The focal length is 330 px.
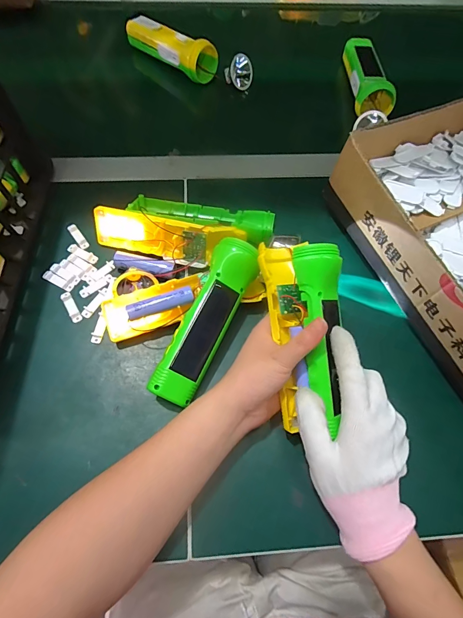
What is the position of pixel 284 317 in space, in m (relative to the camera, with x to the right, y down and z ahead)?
(0.048, 0.007, 0.298)

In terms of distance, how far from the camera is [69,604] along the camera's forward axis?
20.4 cm

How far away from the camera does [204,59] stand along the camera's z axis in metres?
0.519

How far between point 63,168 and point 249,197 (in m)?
0.242

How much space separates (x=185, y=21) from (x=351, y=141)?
2.027 ft

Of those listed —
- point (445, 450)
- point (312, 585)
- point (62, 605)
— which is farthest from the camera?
point (312, 585)

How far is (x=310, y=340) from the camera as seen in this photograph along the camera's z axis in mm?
249

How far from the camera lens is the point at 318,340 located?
0.248m

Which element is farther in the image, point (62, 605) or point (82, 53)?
point (82, 53)

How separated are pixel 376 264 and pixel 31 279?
0.372 m

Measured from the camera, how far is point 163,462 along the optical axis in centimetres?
24.6

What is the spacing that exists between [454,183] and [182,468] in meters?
0.427

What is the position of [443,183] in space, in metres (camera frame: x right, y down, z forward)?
(0.250, -0.148, 0.391)

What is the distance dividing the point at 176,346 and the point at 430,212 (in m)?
0.314

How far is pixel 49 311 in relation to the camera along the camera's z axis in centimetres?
34.3

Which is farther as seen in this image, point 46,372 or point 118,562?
point 46,372

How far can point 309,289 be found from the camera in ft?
0.894

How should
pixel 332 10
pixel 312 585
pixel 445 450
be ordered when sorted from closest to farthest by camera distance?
pixel 445 450
pixel 312 585
pixel 332 10

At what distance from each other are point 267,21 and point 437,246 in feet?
2.204

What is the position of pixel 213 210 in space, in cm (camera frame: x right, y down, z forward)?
(-2.2, -11.7, 39.2)

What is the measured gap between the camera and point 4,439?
293 mm

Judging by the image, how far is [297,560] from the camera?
383 mm

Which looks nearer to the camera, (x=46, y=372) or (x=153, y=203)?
(x=46, y=372)
